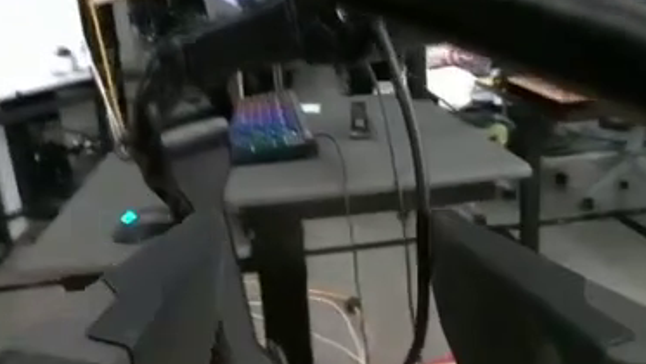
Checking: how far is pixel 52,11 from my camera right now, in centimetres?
The range from the camera to pixel 52,11 is 262.4 centimetres.
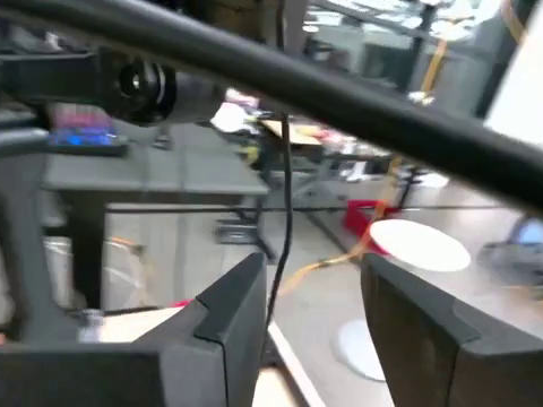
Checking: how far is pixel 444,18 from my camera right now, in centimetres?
The range from the camera to pixel 444,18 is 398.2 centimetres.
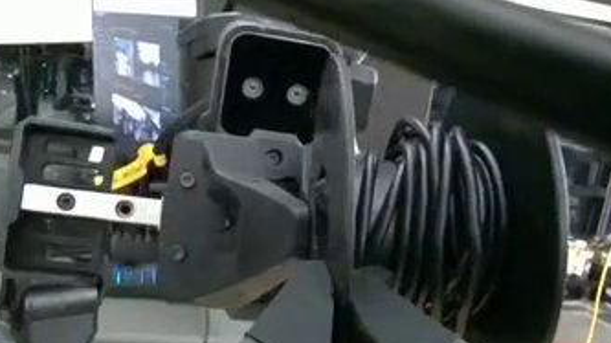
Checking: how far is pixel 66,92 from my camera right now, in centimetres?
The range from the camera to pixel 66,92 is 334.3 centimetres.
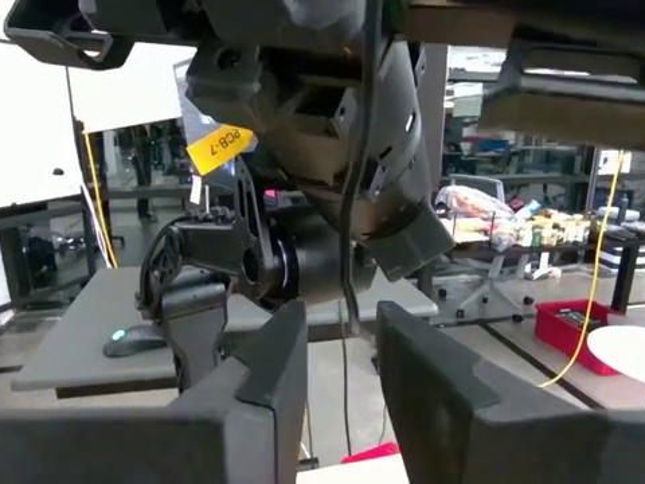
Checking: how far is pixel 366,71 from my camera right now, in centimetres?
The range from the camera to pixel 366,71 is 9.6 centimetres.
